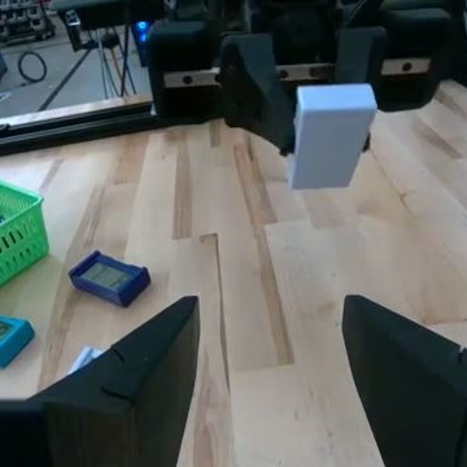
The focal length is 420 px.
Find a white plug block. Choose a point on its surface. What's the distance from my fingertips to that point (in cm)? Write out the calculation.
Where the fingertips would meet: pixel (275, 310), depth ≈ 11.0 cm
White plug block: pixel (337, 105), depth ≈ 17.6 cm
Forward = object depth - fingertip depth = 17.6 - 11.0 = 6.6 cm
Right of the fingertips ≈ 3.3 cm
Down from the fingertips ≈ -7.4 cm
Distance = √(forward² + right² + down²) = √(6.6² + 3.3² + (-7.4)²) = 10.5 cm
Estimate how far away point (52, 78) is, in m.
3.947
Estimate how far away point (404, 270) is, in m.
0.320
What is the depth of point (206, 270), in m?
0.356
